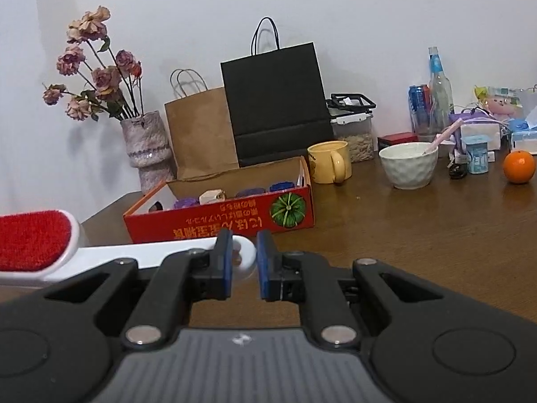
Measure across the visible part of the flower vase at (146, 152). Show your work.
Real size ~ 12.7 cm
Edge pixels: (129, 158), (170, 146)
Apparent size = sqrt((170 - 129)**2 + (158 - 146)**2) = 43 px
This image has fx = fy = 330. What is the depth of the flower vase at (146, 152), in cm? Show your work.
Depth = focal length * real size / apparent size = 330 * 12.7 / 43 = 97.5 cm
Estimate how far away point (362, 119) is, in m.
0.786
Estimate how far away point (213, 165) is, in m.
0.929
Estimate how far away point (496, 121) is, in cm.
54.6
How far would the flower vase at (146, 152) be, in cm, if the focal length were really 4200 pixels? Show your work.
Depth = focal length * real size / apparent size = 4200 * 12.7 / 43 = 1240.5 cm
